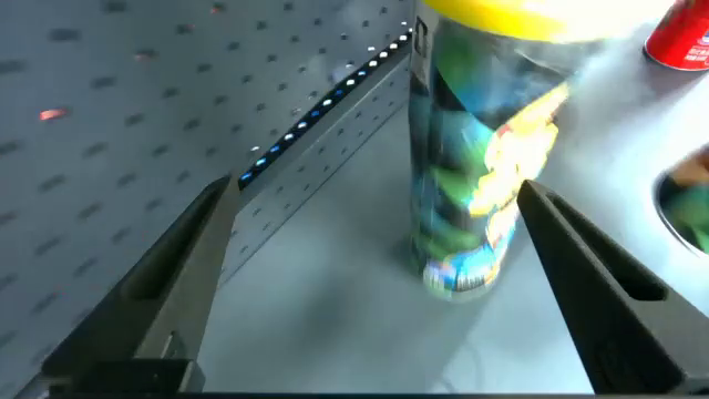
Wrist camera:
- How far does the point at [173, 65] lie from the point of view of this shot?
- 203 mm
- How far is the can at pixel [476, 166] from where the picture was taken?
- 150 mm
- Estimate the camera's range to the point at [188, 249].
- 93 mm
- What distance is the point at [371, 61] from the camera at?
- 340 mm
